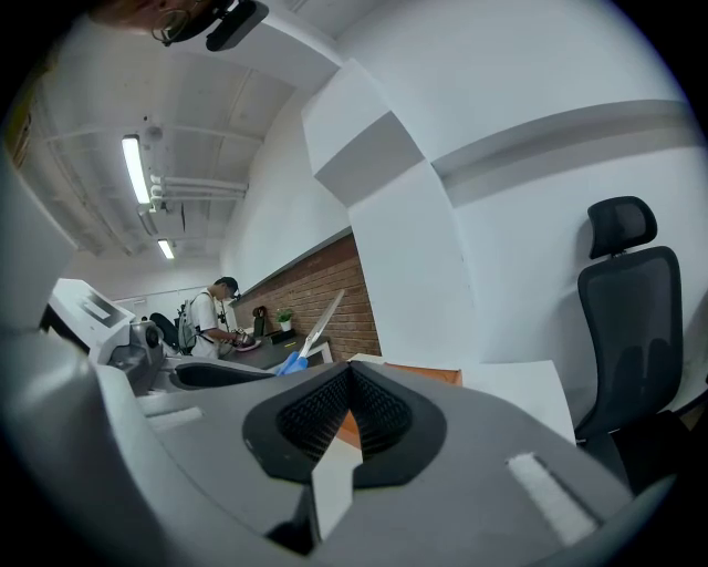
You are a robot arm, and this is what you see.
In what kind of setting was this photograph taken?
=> An indoor office or workshop room
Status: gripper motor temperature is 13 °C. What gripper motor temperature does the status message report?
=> The status message reports a gripper motor temperature of 13 °C.
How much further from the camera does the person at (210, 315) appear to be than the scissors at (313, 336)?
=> ~96.5 cm
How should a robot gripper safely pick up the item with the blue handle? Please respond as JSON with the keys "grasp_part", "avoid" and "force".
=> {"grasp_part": "the blue handle", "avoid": "the pointed metal blades", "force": "firm but moderate"}
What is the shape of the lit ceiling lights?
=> Long, narrow rectangles
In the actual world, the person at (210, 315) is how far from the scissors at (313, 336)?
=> ~151.0 cm
